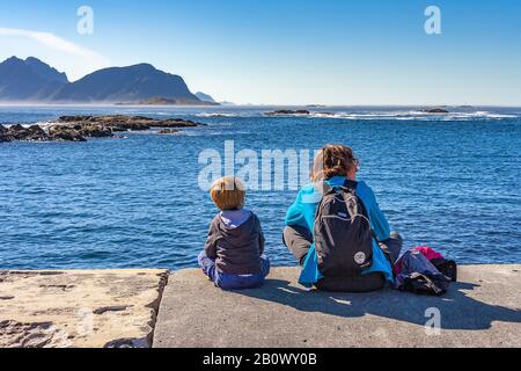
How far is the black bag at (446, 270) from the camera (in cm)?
569.1
